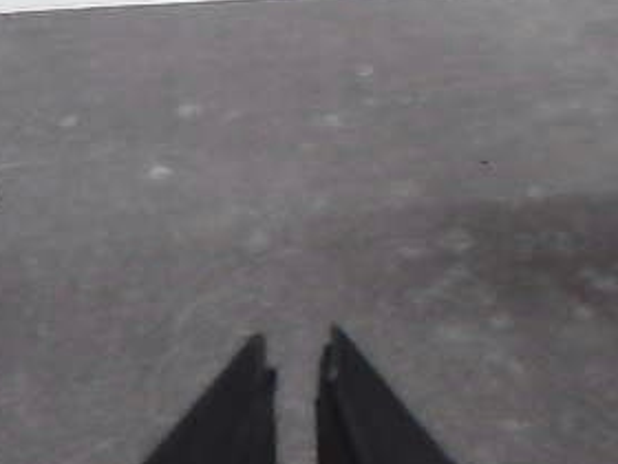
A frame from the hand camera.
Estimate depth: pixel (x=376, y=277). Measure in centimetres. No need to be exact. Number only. 41
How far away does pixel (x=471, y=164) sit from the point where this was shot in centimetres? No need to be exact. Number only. 50
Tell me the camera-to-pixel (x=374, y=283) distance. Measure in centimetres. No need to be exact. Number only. 41
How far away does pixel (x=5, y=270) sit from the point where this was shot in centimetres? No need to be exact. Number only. 42
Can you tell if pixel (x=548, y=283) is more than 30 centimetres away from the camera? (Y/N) Y
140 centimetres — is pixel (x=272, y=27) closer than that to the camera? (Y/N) Y
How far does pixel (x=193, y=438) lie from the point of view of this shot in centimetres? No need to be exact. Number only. 10
